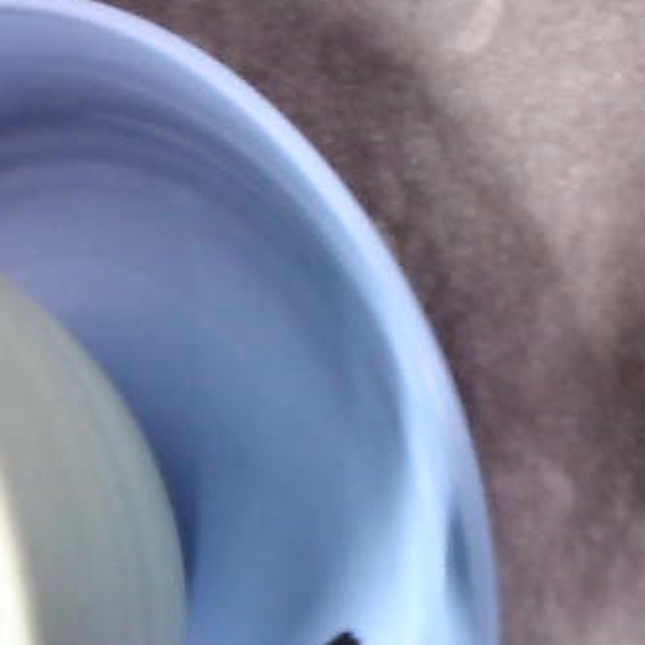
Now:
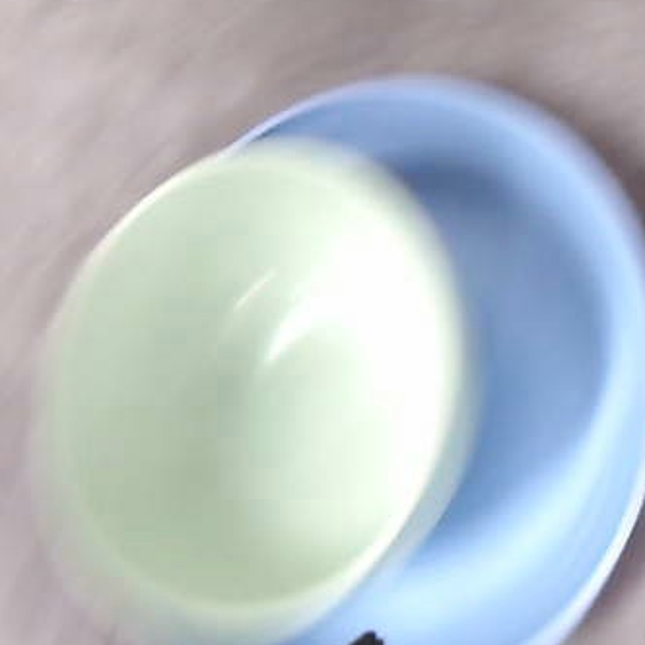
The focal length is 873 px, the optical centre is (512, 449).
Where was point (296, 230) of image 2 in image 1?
out of view
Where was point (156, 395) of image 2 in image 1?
out of view
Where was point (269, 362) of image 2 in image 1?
out of view
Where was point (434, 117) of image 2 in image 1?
out of view
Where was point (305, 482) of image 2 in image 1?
out of view
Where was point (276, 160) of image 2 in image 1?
out of view
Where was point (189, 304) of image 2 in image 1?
out of view
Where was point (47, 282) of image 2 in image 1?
out of view
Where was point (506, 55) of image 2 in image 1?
out of view
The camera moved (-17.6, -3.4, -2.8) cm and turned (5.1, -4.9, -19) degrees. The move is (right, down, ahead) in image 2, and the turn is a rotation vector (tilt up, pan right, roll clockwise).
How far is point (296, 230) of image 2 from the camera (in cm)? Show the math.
Same point in image 1: out of view, so can't triangulate
Depth by eye: about 26.4 cm
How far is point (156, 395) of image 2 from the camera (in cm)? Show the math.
Same point in image 1: out of view, so can't triangulate
Depth by eye: about 28.1 cm
